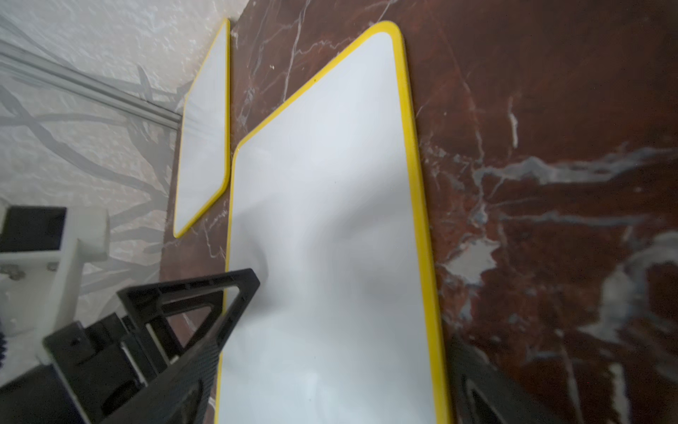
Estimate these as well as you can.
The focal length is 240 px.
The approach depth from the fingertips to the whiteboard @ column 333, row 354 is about 27 mm.
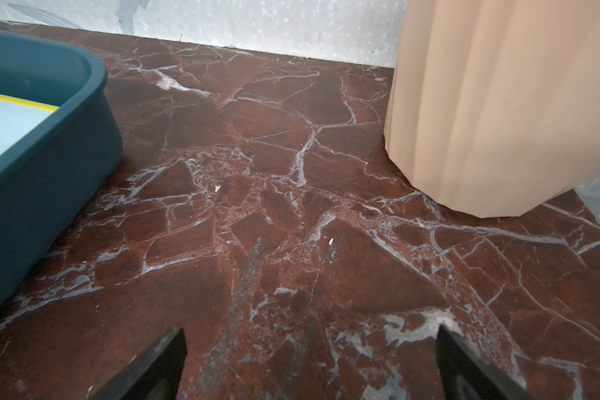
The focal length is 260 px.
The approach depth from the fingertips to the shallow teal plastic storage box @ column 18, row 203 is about 54 mm.
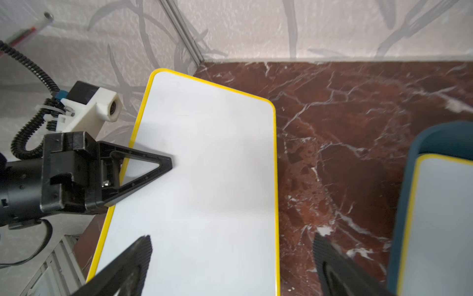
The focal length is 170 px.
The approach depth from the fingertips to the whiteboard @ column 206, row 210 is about 98 mm.
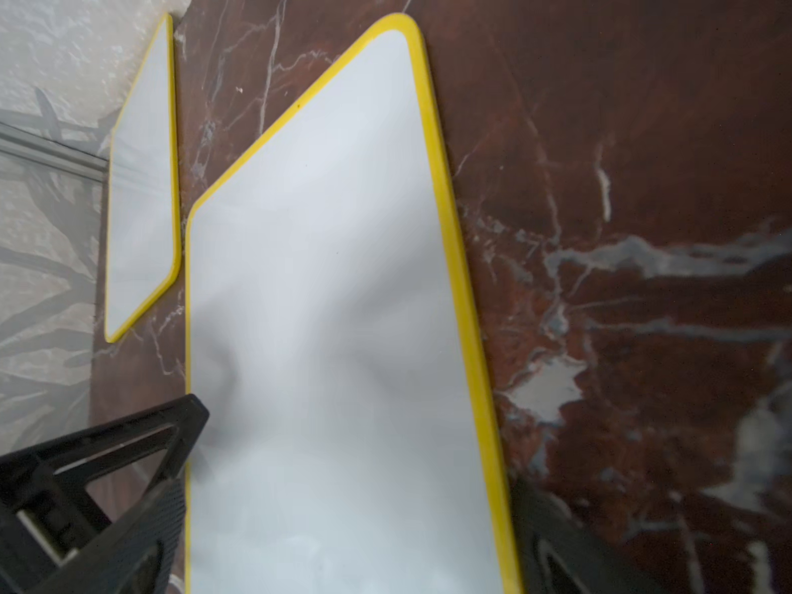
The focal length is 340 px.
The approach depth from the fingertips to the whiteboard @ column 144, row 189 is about 307 mm.
